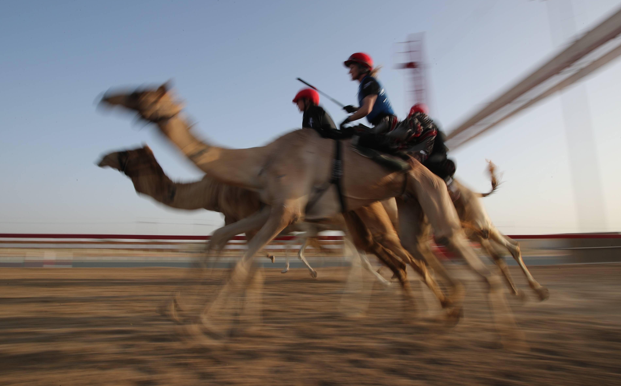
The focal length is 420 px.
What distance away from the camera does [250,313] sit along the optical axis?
15.3ft

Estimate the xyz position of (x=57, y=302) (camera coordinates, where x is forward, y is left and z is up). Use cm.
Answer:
(668, 400, -172)

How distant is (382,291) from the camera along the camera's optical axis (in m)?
8.10

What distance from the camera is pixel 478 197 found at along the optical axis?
621 centimetres

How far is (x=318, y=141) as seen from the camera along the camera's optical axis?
4.01m

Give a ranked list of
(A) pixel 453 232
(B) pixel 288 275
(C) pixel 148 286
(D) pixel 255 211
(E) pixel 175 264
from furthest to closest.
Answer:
1. (E) pixel 175 264
2. (B) pixel 288 275
3. (C) pixel 148 286
4. (D) pixel 255 211
5. (A) pixel 453 232

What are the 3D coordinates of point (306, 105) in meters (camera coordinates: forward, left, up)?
(5.15, 0.05, 1.07)

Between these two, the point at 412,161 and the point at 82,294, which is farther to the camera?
the point at 82,294

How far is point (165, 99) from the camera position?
12.2 ft

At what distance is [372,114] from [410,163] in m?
0.68

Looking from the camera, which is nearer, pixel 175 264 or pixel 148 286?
pixel 148 286

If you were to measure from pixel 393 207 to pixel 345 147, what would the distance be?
2.26m

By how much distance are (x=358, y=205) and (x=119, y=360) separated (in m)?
2.45

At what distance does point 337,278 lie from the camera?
11.1 m

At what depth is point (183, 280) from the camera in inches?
159

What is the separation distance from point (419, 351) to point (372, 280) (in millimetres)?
4217

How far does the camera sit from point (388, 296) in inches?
297

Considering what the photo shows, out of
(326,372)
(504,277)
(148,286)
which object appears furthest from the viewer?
(148,286)

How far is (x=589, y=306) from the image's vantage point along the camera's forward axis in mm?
5929

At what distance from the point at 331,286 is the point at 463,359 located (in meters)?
6.03

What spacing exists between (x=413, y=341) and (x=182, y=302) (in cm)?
342

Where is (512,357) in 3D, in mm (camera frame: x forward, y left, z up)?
(3392, -1648, -1337)
